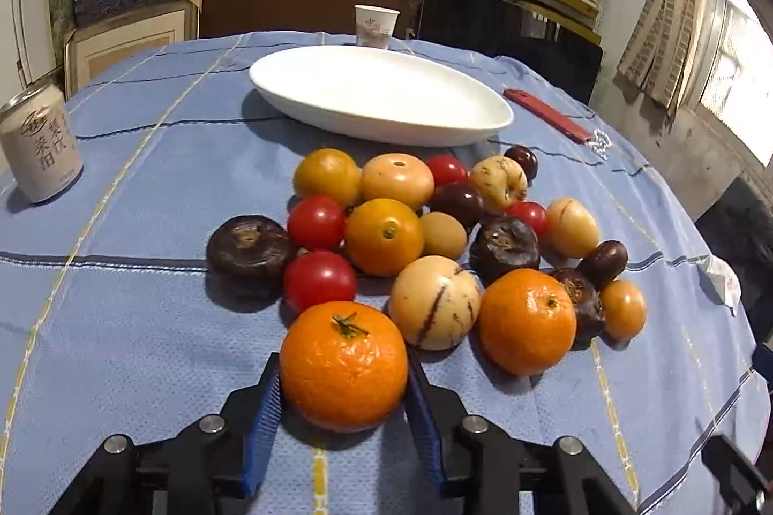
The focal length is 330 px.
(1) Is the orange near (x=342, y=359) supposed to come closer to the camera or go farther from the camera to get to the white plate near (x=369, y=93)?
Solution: Farther
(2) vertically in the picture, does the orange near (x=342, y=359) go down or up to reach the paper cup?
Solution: Up
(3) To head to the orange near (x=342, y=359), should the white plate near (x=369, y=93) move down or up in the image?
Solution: Down
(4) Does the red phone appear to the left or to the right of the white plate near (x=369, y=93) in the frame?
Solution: Right
